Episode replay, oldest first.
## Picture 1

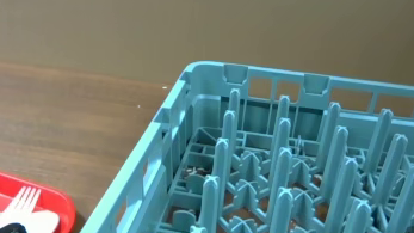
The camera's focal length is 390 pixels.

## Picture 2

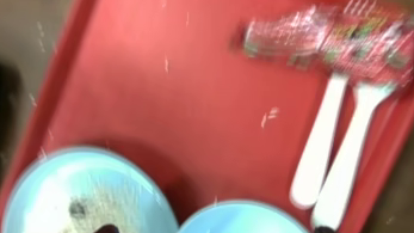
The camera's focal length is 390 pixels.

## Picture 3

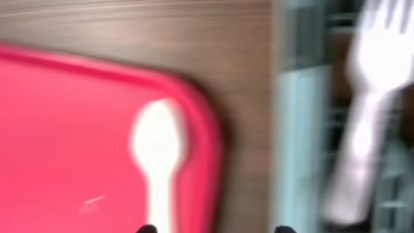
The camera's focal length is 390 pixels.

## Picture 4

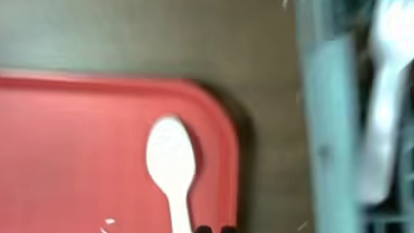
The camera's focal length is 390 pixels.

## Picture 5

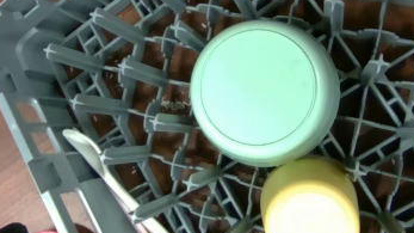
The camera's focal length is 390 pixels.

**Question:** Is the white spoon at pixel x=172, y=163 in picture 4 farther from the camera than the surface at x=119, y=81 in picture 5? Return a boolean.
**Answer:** False

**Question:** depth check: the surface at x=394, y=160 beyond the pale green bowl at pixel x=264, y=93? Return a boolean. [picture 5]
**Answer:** True

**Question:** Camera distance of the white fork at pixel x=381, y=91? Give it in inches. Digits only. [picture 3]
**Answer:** 6.8

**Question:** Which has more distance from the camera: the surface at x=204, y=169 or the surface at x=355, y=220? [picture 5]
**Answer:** surface at x=204, y=169

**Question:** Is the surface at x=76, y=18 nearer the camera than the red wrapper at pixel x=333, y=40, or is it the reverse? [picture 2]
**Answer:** red wrapper at pixel x=333, y=40

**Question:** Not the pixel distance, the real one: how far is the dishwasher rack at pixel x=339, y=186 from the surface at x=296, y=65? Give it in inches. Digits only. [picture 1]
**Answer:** 11.5

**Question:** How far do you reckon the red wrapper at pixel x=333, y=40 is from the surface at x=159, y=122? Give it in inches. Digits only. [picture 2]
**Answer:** 6.3

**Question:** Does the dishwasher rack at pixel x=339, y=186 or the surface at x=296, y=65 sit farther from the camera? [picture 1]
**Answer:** surface at x=296, y=65

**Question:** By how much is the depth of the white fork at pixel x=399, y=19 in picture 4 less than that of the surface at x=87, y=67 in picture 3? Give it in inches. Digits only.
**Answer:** 3.9

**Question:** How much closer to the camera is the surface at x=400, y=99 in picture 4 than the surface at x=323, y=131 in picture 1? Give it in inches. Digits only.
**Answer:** 9.4

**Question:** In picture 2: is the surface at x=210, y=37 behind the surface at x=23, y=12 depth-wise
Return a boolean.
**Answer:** False

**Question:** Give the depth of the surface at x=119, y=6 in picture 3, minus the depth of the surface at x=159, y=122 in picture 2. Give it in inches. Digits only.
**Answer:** -2.9

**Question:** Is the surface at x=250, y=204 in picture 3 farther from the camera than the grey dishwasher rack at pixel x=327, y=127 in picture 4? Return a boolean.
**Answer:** True

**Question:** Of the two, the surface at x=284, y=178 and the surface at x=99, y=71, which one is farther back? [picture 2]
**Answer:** surface at x=99, y=71

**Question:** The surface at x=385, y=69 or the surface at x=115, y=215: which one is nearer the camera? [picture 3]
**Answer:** surface at x=385, y=69

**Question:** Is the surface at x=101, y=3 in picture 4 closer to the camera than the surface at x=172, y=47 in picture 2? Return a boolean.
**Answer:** True

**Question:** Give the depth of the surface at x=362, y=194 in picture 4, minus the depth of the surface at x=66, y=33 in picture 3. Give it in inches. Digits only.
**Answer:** -2.0

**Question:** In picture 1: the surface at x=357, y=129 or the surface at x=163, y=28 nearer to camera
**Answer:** surface at x=357, y=129

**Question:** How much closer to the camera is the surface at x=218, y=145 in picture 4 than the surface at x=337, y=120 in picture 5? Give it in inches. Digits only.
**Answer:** 2.9

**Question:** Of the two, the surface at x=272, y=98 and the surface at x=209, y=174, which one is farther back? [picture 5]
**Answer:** surface at x=209, y=174

